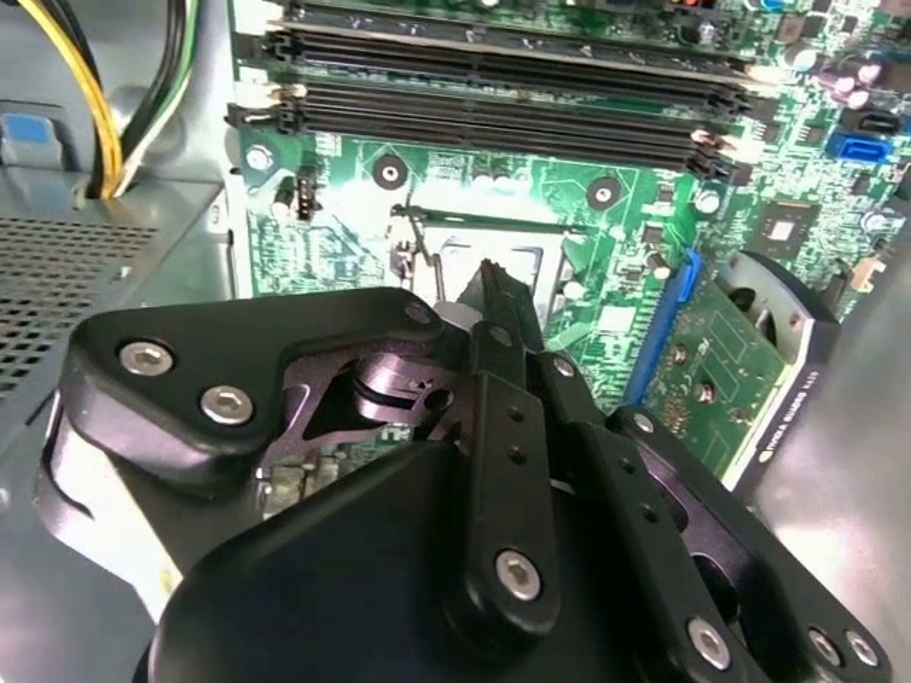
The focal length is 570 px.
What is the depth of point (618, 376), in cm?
24.9
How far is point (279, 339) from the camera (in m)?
0.089
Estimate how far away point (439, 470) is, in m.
0.086
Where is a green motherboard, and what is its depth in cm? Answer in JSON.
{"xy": [580, 143], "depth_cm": 18.5}
